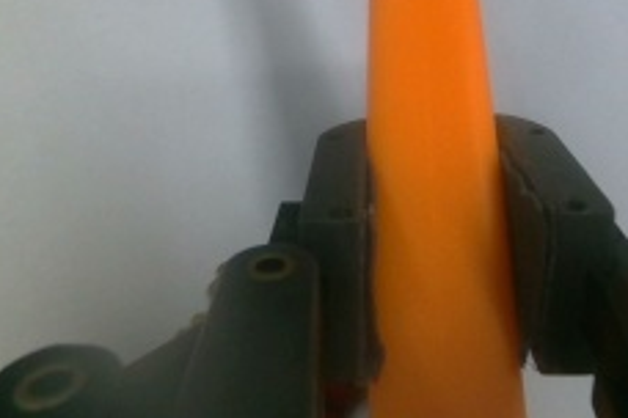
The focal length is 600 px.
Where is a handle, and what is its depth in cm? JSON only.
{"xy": [433, 122], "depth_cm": 9.0}
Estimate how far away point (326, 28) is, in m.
0.186
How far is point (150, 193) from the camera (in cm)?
15.0
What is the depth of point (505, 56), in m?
0.195
